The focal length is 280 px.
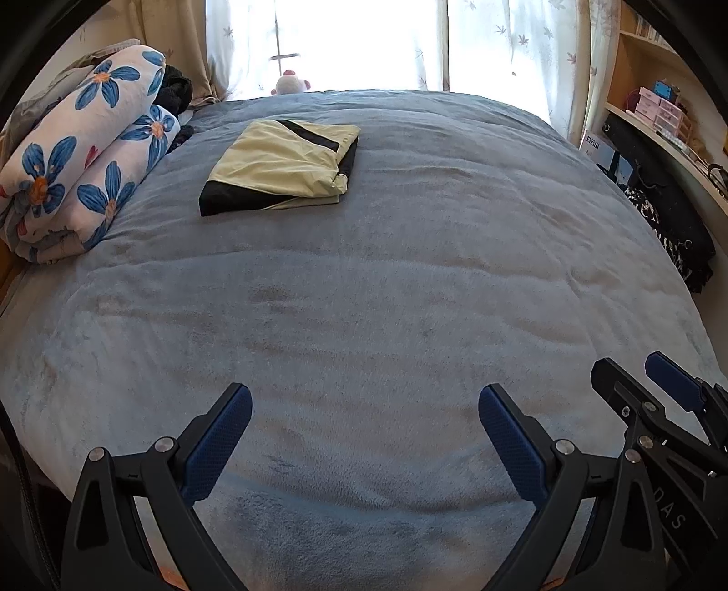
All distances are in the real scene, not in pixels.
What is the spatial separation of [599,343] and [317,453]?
36.8 centimetres

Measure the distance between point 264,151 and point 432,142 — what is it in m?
0.386

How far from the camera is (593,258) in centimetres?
37.0

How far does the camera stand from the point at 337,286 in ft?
1.080

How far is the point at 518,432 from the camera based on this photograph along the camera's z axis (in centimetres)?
7.3

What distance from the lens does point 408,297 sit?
31.9 cm

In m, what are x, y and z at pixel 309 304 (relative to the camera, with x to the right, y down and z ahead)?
(-0.060, -0.004, 0.313)

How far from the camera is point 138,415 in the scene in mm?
216

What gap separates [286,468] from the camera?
0.666ft

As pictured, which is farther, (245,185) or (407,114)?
(407,114)

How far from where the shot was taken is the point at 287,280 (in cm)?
33.6

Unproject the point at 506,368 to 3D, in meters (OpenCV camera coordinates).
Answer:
(0.150, 0.063, 0.260)

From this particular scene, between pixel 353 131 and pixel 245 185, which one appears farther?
pixel 353 131

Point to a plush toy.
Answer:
(291,83)

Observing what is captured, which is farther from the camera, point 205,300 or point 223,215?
point 223,215

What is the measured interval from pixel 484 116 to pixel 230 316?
99.8 centimetres

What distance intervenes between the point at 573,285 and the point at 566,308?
0.061m

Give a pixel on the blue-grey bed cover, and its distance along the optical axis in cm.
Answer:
(387,282), 33.2 cm

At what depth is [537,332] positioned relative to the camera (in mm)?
287
